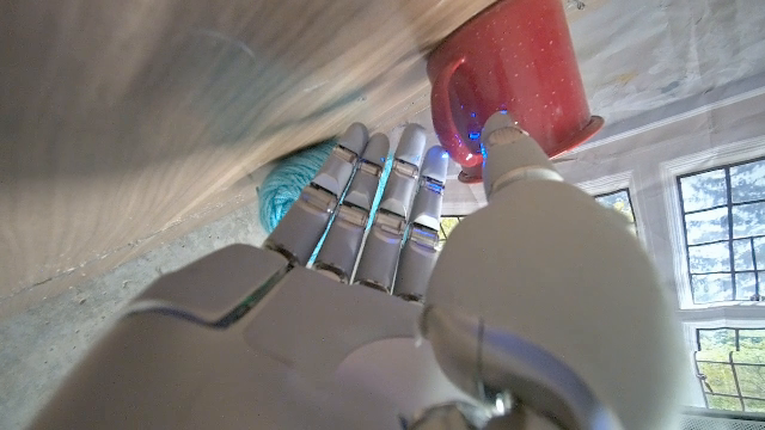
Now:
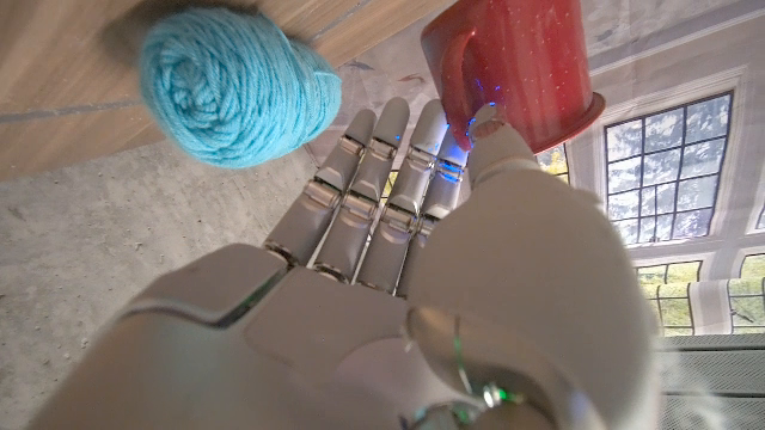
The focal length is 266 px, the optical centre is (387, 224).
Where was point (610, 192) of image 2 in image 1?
[689, 244]
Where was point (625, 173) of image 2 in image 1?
[708, 224]
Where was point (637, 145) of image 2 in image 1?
[721, 195]
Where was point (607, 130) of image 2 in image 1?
[681, 180]
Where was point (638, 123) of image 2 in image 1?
[721, 173]
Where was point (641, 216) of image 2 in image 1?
[735, 271]
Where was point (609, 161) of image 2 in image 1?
[685, 212]
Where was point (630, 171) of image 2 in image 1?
[714, 222]
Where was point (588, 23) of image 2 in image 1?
[649, 76]
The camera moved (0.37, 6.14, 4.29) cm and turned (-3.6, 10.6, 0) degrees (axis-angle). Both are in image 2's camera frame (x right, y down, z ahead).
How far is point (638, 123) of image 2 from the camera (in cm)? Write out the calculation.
Same point in image 1: (721, 173)
Lens distortion: small, but non-square pixels can throw off triangulation
Depth by eye ≈ 48.5 cm
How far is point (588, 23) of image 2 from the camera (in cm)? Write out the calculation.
Same point in image 1: (649, 76)
Lens distortion: small, but non-square pixels can throw off triangulation
Depth by eye ≈ 44.9 cm
